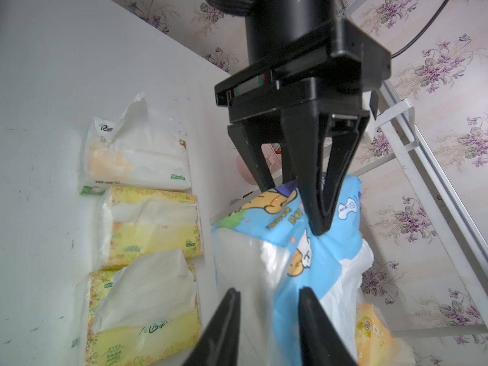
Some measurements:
Forward distance along the approach axis, fingertips to the yellow tissue pack near (148, 221)? I need it in millimeters.
Answer:
156mm.
sideways offset the yellow tissue pack near (148, 221) vs gripper
I need it in millimeters.
Answer:
Left: 156mm.
